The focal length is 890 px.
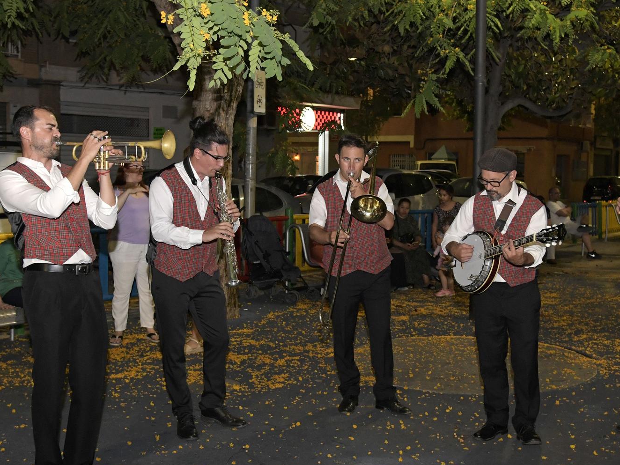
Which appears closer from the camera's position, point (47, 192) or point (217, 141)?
point (47, 192)

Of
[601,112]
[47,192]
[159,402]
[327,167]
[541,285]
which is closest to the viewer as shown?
[47,192]

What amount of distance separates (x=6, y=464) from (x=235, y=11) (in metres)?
3.19

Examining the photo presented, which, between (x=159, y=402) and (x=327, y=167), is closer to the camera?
(x=159, y=402)

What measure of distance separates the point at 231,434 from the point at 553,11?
10.4 m

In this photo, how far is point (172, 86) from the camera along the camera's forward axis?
77.6ft

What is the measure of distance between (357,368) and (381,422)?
1.08m

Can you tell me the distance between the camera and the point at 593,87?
20.4 metres

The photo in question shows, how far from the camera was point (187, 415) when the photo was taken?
6162 millimetres

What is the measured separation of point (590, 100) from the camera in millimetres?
22474

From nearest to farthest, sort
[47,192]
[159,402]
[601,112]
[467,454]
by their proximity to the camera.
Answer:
1. [47,192]
2. [467,454]
3. [159,402]
4. [601,112]

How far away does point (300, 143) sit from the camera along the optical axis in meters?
30.3

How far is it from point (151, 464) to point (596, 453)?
287 cm

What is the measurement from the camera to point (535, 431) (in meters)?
6.04

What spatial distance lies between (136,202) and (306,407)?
3368 mm

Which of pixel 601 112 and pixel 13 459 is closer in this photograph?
pixel 13 459

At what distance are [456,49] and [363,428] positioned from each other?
683 centimetres

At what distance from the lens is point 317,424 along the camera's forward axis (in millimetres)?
6404

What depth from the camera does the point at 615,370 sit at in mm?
8007

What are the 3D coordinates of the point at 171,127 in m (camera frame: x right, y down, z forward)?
(-3.68, -2.81, 24.15)

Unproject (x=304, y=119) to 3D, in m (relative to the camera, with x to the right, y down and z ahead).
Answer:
(-0.11, -2.31, 18.24)

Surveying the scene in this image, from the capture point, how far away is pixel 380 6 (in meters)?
12.4

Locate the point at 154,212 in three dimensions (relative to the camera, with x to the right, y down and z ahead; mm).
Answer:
(-1047, -132, 6100)
